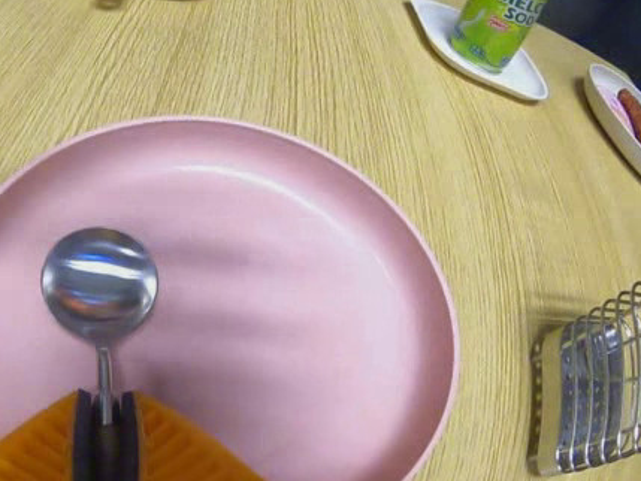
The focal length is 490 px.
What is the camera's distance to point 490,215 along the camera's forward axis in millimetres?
304

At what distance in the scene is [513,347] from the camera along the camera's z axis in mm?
252

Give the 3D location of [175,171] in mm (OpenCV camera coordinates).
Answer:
(-67, -37, 218)

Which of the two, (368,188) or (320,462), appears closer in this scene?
(320,462)

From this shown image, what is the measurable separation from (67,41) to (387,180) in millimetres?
225

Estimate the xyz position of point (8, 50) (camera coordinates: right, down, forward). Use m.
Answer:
(-0.185, -0.140, 0.237)

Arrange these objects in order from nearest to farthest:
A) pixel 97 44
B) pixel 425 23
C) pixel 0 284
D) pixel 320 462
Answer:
pixel 0 284 → pixel 320 462 → pixel 97 44 → pixel 425 23

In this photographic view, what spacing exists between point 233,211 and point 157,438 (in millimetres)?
131

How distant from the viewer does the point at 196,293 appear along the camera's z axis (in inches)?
7.62

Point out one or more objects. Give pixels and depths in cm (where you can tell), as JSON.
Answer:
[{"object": "wire cutlery holder", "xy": [611, 377]}, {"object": "spoon", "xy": [99, 283]}, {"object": "plate", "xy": [320, 317], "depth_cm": 21.0}]

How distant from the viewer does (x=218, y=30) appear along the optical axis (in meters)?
0.319

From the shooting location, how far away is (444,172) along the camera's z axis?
31.1cm

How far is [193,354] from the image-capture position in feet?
0.591

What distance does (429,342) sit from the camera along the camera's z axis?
20.8cm

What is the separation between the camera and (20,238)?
0.541 feet

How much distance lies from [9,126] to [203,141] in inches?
4.10

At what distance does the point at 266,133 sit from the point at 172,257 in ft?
0.268

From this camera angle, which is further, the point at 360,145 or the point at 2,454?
the point at 360,145
